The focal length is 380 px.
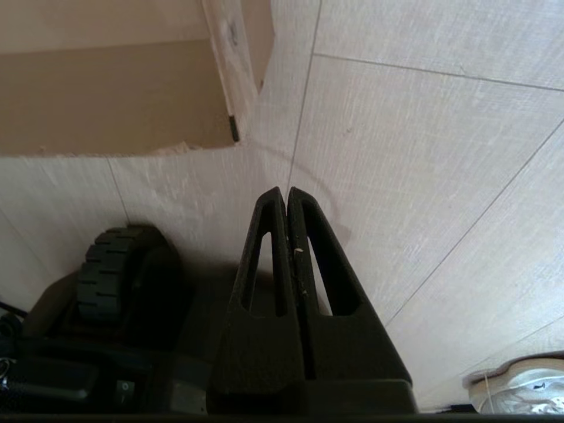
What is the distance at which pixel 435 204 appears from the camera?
39.4 centimetres

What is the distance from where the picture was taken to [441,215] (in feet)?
1.330

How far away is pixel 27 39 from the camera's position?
307mm

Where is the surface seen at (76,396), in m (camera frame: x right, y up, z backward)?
(-0.183, -0.164, -0.323)

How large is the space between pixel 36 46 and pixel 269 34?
0.209 meters

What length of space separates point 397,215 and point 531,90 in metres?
0.167

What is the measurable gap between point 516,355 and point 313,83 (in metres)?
0.590

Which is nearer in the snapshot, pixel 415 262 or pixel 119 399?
pixel 119 399

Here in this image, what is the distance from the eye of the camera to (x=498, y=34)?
0.863 ft

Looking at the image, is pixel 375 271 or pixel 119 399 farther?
pixel 375 271

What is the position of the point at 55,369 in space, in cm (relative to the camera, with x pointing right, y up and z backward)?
(-21.3, -14.9, -34.1)

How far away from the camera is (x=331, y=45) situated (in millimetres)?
282

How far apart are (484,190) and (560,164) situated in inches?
2.35

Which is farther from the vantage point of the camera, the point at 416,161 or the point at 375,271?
the point at 375,271

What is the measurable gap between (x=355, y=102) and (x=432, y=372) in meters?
0.637

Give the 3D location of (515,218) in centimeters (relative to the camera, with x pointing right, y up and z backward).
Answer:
(23.1, -0.7, -39.4)

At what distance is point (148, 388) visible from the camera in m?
0.331

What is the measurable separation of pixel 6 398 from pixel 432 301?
51.3 centimetres

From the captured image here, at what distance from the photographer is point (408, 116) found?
319 mm

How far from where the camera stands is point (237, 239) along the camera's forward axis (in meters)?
0.487

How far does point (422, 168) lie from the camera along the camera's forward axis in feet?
1.184
